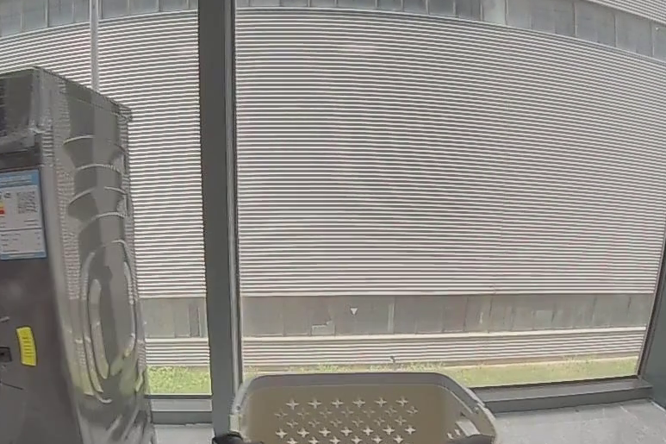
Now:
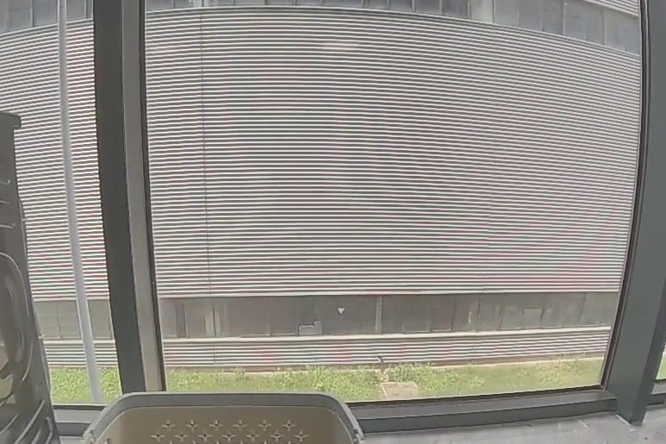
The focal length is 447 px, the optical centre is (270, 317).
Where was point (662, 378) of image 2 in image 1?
out of view
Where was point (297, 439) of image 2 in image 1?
[409, 414]
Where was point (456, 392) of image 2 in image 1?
[510, 381]
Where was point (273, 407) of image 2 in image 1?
[389, 385]
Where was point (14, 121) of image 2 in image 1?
[127, 114]
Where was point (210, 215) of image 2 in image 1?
[295, 212]
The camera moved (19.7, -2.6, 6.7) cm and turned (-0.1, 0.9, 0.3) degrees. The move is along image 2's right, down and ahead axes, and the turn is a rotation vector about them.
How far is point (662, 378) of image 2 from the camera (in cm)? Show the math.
Same point in image 1: out of view, so can't triangulate
Estimated depth ≈ 125.4 cm
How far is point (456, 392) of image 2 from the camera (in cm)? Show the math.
Same point in image 1: (510, 381)
Lens distortion: too large to triangulate
Estimated depth ≈ 128.8 cm
